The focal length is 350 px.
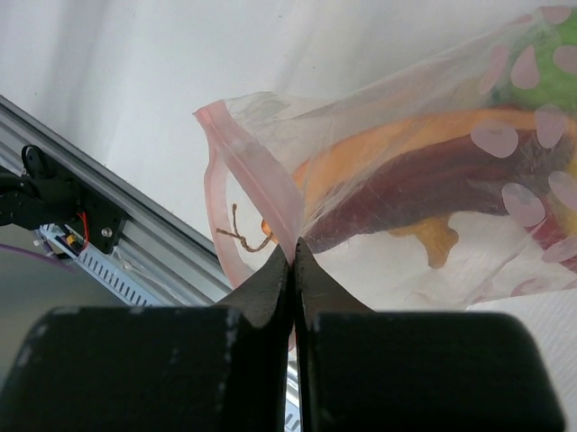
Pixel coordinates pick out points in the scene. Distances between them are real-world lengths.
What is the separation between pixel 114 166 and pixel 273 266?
43.8 centimetres

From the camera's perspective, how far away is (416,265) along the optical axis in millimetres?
333

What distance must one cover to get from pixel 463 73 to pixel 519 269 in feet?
0.639

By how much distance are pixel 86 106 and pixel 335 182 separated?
386mm

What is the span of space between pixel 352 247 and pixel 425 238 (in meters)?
0.071

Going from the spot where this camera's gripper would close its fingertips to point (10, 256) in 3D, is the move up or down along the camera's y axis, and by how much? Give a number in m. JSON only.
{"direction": "down", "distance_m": 0.050}

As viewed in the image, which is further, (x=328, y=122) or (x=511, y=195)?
(x=328, y=122)

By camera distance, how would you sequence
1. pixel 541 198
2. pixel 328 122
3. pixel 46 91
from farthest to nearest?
pixel 46 91, pixel 328 122, pixel 541 198

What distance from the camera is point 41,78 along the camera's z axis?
0.502 meters

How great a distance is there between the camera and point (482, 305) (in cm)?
32.3

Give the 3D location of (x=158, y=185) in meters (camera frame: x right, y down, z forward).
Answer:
(-0.173, -0.044, 0.455)

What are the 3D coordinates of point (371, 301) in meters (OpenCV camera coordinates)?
(0.090, 0.087, 0.349)

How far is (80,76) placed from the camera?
0.474 meters

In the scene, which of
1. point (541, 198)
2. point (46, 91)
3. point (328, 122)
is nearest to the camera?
point (541, 198)

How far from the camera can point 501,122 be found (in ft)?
0.975

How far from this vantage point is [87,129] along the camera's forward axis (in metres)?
0.481

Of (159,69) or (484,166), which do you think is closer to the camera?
(484,166)

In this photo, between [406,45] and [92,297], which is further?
[92,297]

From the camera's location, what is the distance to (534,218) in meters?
0.289

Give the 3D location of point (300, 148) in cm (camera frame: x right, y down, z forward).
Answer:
(1.6, -7.6, 36.2)

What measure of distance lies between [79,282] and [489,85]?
613 millimetres

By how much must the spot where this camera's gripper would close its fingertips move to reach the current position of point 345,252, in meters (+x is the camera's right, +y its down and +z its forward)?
(0.062, 0.018, 0.194)

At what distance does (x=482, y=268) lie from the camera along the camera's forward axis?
31.2 cm

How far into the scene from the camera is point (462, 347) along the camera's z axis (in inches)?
1.06

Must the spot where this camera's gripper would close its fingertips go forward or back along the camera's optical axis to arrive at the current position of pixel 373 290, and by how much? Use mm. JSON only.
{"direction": "forward", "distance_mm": 199}

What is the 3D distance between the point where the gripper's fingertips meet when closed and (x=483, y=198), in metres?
0.242

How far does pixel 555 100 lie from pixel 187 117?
1.291 ft
